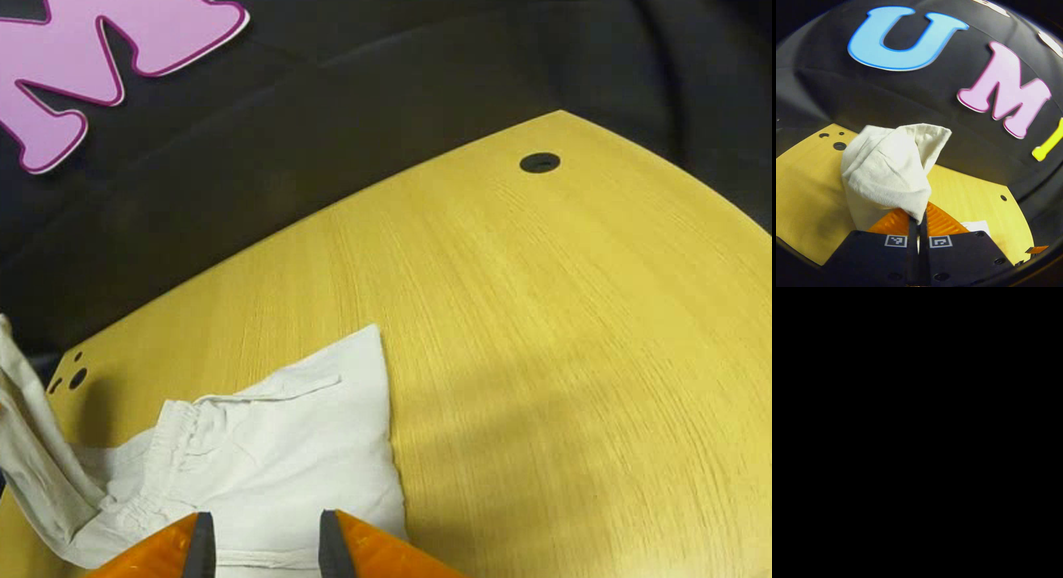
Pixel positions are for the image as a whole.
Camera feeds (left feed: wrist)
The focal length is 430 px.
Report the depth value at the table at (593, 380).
30.7 centimetres
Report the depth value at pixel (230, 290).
65.2 centimetres
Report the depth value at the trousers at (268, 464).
32.0 centimetres
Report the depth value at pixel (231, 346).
53.7 centimetres
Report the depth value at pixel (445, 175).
63.7 centimetres
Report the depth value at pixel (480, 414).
32.4 centimetres
